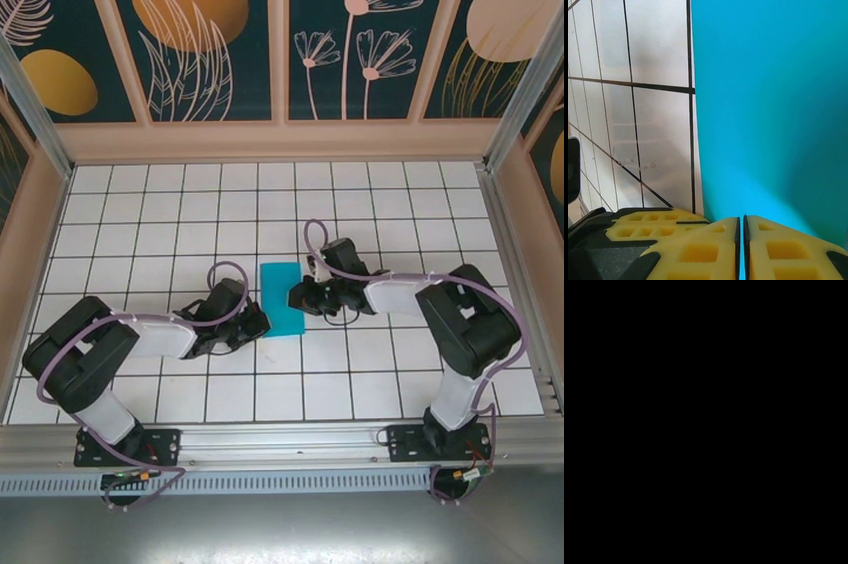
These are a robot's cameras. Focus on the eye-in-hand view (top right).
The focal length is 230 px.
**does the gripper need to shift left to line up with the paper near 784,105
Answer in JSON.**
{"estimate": false}

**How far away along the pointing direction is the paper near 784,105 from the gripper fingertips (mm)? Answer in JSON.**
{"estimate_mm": 27}

